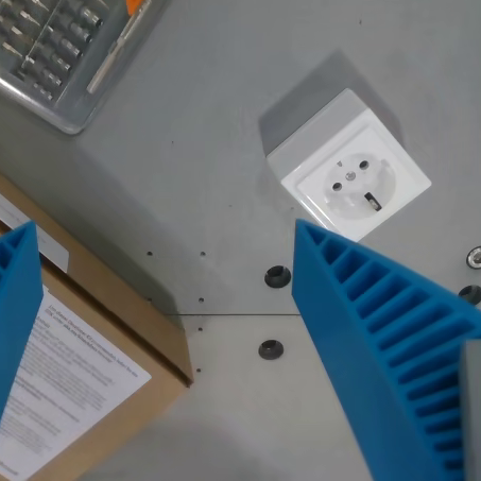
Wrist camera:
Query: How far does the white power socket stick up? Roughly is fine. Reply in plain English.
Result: It's 2 inches tall.
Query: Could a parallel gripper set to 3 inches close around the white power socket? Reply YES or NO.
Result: YES
